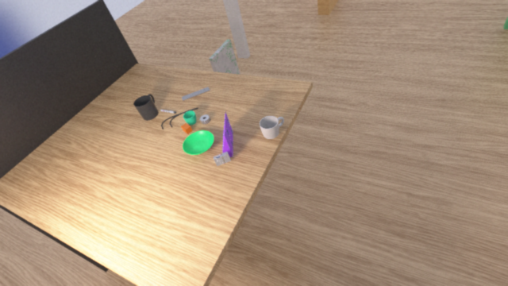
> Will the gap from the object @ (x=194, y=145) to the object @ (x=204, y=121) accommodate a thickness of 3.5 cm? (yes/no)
yes
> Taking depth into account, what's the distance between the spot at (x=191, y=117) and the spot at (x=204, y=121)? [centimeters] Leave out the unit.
5.6
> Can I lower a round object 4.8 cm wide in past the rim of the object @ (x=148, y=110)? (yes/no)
yes
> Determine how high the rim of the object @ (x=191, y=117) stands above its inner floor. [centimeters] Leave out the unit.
4.3
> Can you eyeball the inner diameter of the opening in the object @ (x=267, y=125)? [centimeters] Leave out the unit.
6.8
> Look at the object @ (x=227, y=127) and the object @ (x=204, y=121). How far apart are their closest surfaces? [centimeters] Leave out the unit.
10.7
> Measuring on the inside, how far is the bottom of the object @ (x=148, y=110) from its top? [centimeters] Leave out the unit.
8.3
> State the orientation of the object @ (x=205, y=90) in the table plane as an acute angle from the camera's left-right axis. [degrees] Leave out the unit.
20
